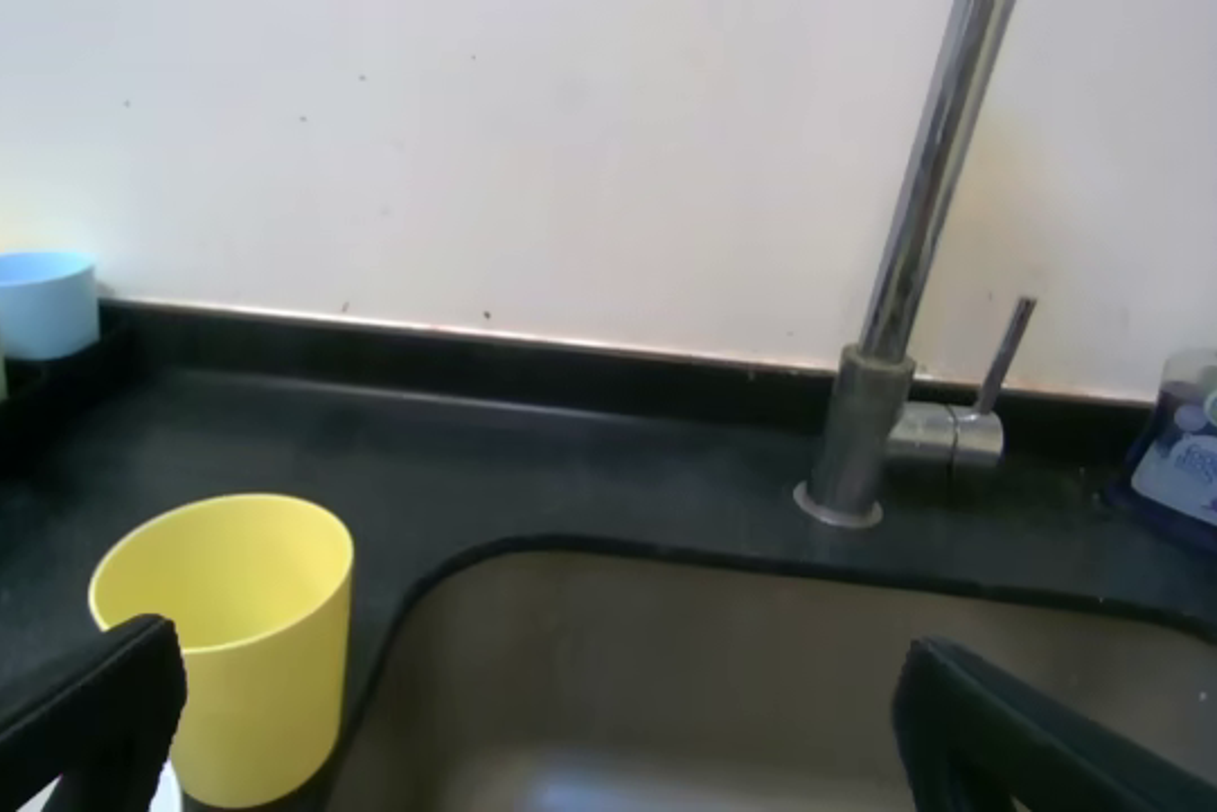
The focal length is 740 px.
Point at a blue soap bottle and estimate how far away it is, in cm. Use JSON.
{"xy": [1204, 454], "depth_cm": 40.9}
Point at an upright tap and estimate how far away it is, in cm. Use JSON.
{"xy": [911, 296], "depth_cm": 36.1}
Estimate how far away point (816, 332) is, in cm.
49.4
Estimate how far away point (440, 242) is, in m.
0.50
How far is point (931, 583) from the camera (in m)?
0.37
